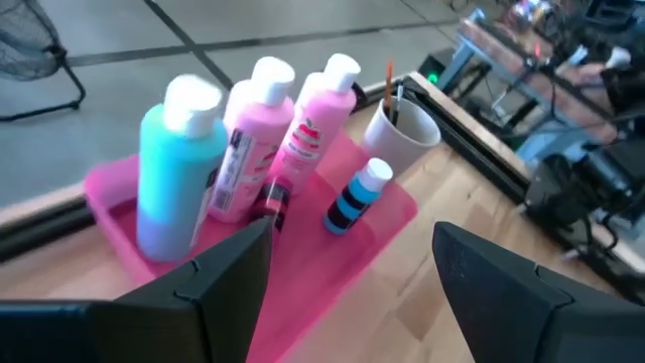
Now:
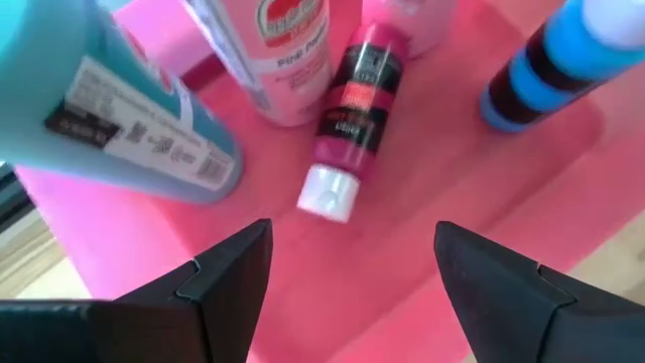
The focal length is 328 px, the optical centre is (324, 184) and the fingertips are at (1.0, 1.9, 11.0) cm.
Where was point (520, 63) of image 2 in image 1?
[340, 199]
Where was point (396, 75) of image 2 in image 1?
[287, 199]
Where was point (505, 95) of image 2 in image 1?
[335, 213]
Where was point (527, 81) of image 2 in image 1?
[344, 206]
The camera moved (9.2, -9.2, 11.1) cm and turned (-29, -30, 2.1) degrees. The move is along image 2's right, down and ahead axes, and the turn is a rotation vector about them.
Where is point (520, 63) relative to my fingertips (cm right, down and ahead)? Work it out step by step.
In image 1: (340, 199)
Lens distortion: small
Corrected for the turn = (340, 199) rotated by (29, 30, -2.1) degrees = (553, -4)
Shift in y = -4 - 63 = -67 px
Pixels from centre = -4 - 184 = -188 px
Depth = (focal length * move down - pixels from centre * move ahead) / shift = (328 * (-9.2) - (-188) * 11.1) / (-67) = (-3017.6 - (-2086.8)) / (-67) = -930.8 / (-67) = 13.9 cm
Right of the camera = (x - centre x) * depth / focal length = (520 - 324) * 13.9 / 328 = 8.3 cm
Down from the camera = (y - centre y) * depth / focal length = (63 - 184) * 13.9 / 328 = -5.1 cm
From the fingertips = (right, down, depth) - fingertips = (8.3, -5.1, 13.9) - (1.0, 1.9, 11.0) = (7.3, -7.0, 2.9) cm
Between the fingers? no
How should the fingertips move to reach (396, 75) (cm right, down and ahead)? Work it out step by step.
In image 1: (287, 199)
Lens distortion: small
Corrected for the turn = (287, 199) rotated by (29, 30, -2.1) degrees = (475, 8)
Shift in x = 475 - 396 = 79 px
Pixels from centre = 475 - 324 = 151 px
Depth = (focal length * move right - pixels from centre * move ahead) / shift = (328 * 9.2 - 151 * 11.1) / 79 = (3017.6 - 1676.1) / 79 = 1341.5 / 79 = 17.0 cm
Right of the camera = (x - centre x) * depth / focal length = (396 - 324) * 17.0 / 328 = 3.7 cm
Down from the camera = (y - centre y) * depth / focal length = (75 - 184) * 17.0 / 328 = -5.6 cm
From the fingertips = (right, down, depth) - fingertips = (3.7, -5.6, 17.0) - (1.0, 1.9, 11.0) = (2.7, -7.5, 6.0) cm
Between the fingers? no
